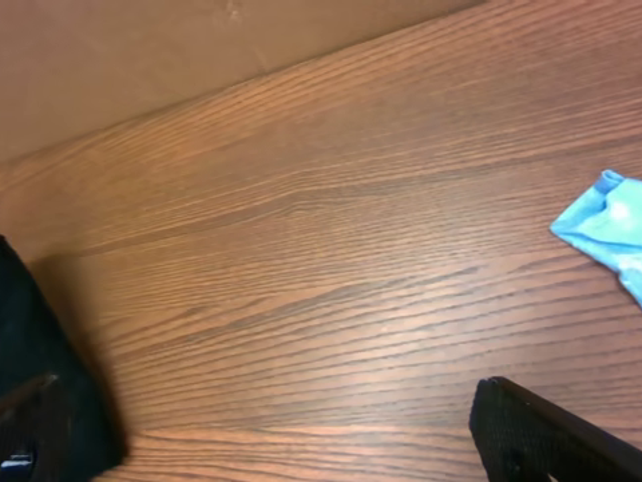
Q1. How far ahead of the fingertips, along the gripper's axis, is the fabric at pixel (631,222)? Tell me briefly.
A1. It's 8.7 inches.

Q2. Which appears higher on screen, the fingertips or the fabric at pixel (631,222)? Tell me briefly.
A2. The fabric at pixel (631,222) is higher in the frame.

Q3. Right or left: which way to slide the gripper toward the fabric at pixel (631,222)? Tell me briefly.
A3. Confirmed: right.

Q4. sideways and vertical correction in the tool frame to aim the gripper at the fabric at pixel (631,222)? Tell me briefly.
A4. Move 10.4 inches to the right and 1.9 inches down.

